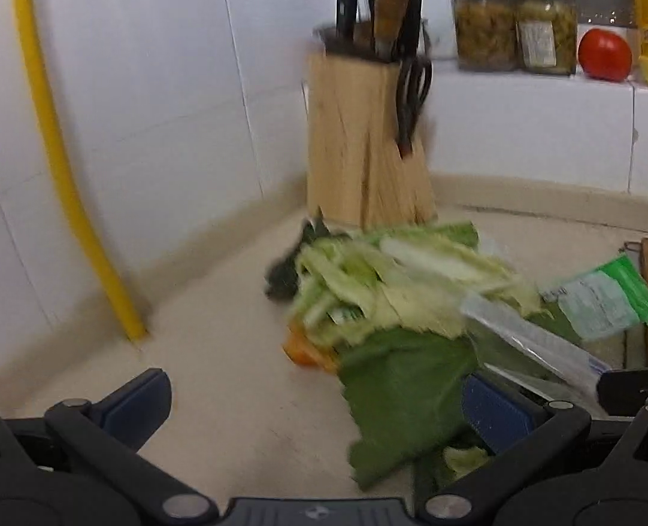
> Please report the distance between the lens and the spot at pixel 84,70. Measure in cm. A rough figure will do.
35
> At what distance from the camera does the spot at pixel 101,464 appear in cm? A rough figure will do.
7
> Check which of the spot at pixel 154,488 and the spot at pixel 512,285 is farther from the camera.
spot at pixel 512,285
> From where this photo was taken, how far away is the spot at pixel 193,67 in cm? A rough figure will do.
46
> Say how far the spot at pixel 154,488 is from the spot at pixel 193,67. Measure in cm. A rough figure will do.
49
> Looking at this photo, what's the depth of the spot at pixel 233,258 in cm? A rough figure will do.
52
